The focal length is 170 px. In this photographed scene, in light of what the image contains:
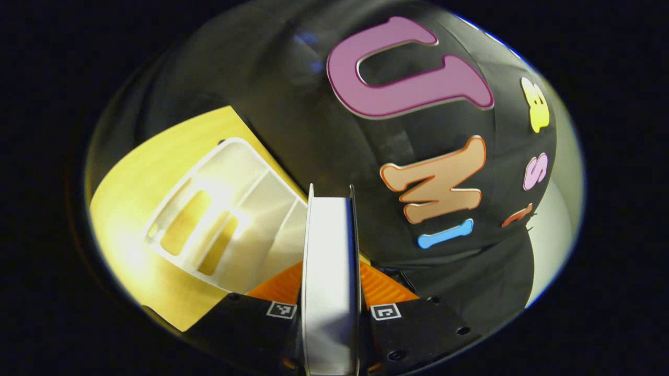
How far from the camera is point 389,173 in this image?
1.476 feet

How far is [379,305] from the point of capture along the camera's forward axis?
0.066 meters

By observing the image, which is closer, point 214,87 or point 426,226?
point 214,87

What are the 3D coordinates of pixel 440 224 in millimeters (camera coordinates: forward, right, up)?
(572, 437, -153)

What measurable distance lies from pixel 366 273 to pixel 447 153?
42.1 centimetres

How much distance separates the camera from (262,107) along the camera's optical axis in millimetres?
390

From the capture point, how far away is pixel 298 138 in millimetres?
449

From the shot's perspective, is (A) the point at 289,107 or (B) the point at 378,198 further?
(B) the point at 378,198

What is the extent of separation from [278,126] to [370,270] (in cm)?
46.5

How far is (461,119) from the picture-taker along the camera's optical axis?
0.288 metres

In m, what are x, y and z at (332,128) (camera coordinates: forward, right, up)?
(0.402, -0.002, 0.185)

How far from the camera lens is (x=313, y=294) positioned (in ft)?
0.285

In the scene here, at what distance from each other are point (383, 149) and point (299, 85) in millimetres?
286

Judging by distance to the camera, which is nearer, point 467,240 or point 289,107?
point 289,107

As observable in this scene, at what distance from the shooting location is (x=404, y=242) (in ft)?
2.313

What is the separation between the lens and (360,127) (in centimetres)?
38.2

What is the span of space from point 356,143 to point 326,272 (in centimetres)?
38.5

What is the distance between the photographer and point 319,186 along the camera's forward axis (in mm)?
567

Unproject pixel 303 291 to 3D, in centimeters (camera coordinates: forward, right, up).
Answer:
(8.7, -1.9, -7.1)

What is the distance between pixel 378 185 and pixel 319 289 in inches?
17.63

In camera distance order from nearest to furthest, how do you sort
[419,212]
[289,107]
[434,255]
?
[289,107] < [419,212] < [434,255]

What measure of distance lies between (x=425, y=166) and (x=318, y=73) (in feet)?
1.264

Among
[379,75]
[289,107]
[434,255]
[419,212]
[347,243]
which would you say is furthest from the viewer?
[434,255]
